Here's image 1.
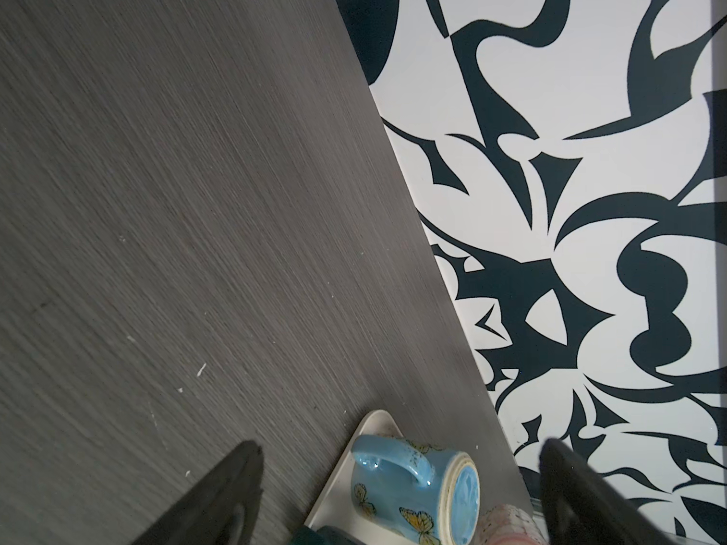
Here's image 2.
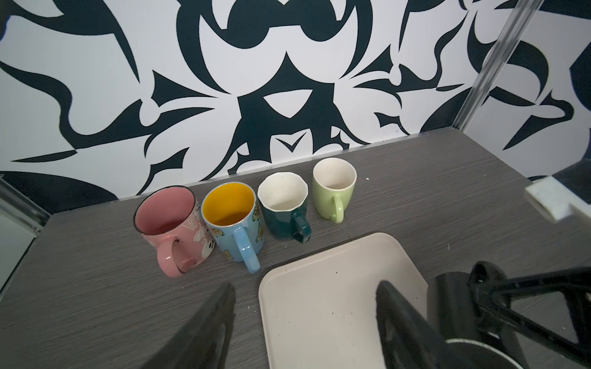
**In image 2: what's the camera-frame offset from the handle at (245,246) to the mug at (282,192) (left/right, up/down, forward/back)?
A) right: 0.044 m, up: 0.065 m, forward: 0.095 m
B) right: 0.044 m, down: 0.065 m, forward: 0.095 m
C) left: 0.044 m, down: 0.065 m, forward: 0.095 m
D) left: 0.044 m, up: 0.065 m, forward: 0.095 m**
A

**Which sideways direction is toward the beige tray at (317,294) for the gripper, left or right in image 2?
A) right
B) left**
A

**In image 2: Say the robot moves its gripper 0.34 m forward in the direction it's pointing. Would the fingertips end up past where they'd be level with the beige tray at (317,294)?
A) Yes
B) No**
A

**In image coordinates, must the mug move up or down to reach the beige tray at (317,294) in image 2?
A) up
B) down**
B

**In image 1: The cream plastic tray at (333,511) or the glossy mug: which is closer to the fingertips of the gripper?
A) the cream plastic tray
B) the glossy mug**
B

